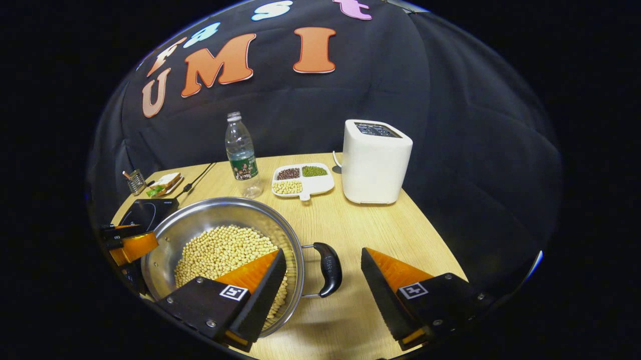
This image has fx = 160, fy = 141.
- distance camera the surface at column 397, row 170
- around 0.262 meters
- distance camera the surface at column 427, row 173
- around 0.626 meters
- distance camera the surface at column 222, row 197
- around 0.244 meters
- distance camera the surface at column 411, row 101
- around 0.517 meters
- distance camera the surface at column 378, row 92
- around 0.511 meters
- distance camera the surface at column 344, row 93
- around 0.516 meters
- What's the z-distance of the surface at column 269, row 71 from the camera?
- around 0.434 meters
